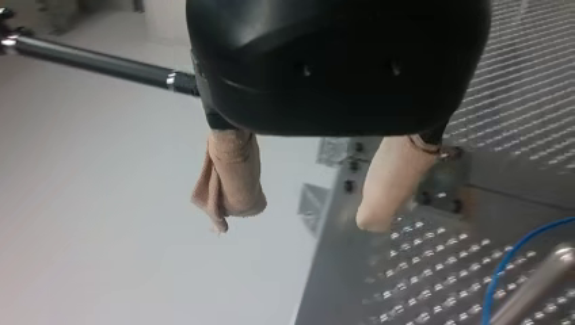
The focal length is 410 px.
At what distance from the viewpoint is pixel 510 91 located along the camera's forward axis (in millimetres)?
549

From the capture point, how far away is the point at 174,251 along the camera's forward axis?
1.096 m

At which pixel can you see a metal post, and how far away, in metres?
(536,287), 0.193 metres

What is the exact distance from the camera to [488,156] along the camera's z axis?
45.2 cm

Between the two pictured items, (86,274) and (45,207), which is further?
(45,207)

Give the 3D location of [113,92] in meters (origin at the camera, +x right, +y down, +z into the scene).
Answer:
(-0.694, -0.321, 1.605)

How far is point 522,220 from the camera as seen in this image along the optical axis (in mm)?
392

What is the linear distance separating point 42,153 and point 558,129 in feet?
4.615

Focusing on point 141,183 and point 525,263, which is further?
point 141,183

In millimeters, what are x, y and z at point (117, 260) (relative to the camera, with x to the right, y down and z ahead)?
(-454, 222, 1075)

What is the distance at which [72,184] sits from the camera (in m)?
1.257

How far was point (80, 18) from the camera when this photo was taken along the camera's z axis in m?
1.944

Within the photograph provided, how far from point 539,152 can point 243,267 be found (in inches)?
29.92

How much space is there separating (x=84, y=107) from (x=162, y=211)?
0.621 meters

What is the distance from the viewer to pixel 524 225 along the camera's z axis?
0.387 m

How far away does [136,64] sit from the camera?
22.47 inches

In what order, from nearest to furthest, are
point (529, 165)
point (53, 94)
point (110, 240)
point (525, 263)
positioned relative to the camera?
point (525, 263) → point (529, 165) → point (110, 240) → point (53, 94)

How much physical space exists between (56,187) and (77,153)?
0.525 ft
